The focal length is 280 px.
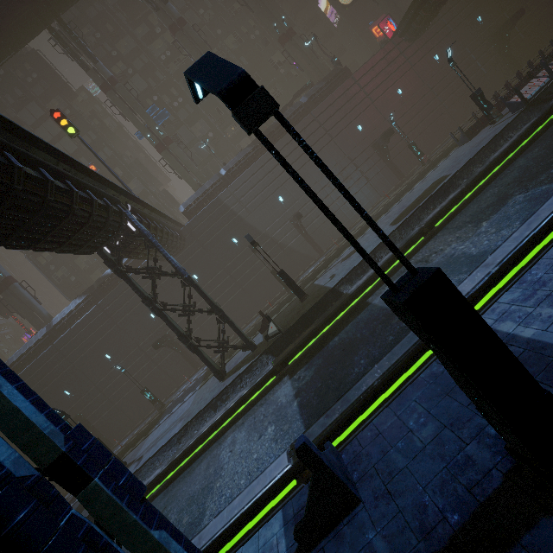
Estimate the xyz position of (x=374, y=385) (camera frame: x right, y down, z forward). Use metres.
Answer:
(2.36, 2.63, 6.66)

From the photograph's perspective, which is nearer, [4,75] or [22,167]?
[22,167]

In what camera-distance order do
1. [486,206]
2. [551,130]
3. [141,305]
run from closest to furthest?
1. [486,206]
2. [551,130]
3. [141,305]

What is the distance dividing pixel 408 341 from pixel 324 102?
1195 inches

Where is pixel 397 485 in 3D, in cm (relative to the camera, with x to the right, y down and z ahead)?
(172, 298, 394)

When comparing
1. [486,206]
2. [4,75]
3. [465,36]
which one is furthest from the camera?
[4,75]

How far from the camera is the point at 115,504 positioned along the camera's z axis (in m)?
3.40

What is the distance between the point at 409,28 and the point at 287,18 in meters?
18.6

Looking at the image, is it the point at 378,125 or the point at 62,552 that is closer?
the point at 62,552

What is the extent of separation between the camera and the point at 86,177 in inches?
510

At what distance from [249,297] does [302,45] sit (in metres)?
31.1

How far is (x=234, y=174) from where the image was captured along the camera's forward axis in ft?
97.1

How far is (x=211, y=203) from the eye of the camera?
29.0 meters

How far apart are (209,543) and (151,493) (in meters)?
8.86

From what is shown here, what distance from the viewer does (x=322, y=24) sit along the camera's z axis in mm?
42500

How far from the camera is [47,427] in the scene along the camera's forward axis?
3389mm

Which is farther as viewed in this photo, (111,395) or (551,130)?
(111,395)

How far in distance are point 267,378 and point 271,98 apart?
12.7 m

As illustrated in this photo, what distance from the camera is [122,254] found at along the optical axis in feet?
60.2

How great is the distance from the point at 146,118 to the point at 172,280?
776 inches

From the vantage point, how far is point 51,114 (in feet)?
66.3

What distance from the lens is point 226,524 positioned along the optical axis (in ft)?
21.4

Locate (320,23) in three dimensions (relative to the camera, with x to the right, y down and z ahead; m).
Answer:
(6.70, -38.82, 42.47)
